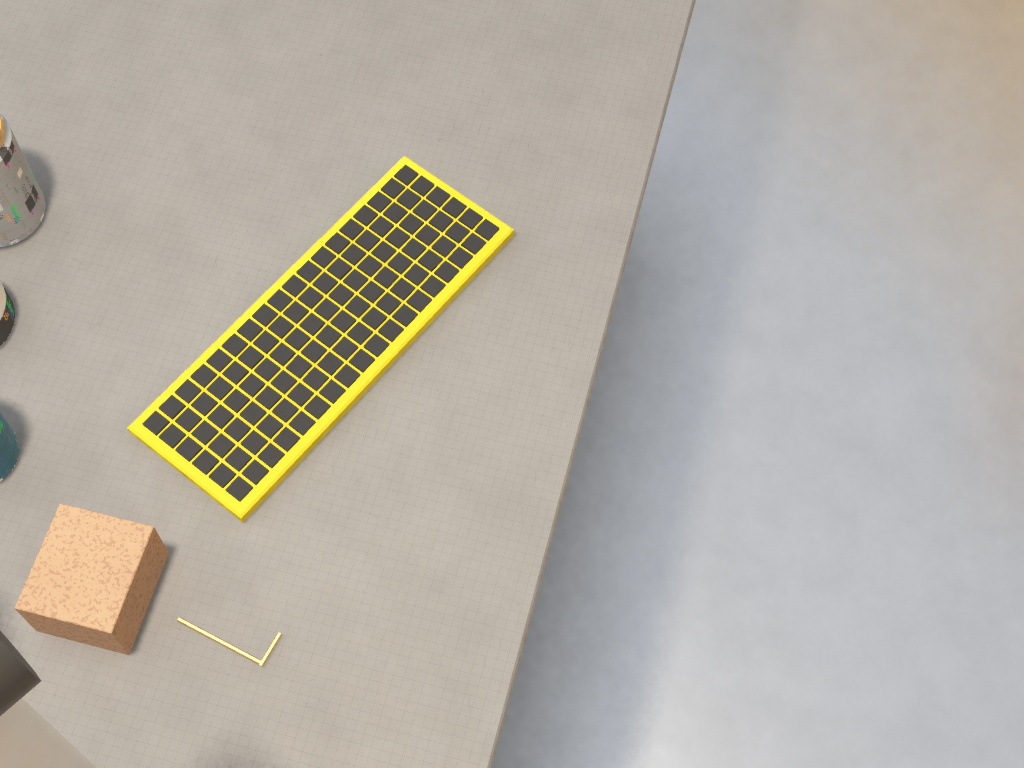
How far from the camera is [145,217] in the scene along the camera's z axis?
1284mm

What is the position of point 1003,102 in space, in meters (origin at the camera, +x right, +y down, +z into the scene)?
(0.746, -0.427, 2.132)

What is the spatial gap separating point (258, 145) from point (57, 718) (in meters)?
0.551

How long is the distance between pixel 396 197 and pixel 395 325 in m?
0.136

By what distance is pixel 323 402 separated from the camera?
1.182 meters

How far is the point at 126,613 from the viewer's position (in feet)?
3.507

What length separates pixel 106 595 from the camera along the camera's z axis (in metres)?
1.059

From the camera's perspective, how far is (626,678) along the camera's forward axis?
5.642ft

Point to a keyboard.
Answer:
[320,337]

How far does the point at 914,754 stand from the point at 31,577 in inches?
42.92

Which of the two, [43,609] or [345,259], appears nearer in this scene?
[43,609]

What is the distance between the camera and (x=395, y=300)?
122.8 centimetres

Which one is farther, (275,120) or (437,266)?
(275,120)

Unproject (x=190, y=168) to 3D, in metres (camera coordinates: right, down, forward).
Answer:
(-0.300, -0.201, 1.309)

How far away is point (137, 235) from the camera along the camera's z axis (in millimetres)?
1275

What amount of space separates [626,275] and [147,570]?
103.7 centimetres

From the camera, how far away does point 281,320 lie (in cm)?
121.7

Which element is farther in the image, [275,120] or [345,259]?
[275,120]
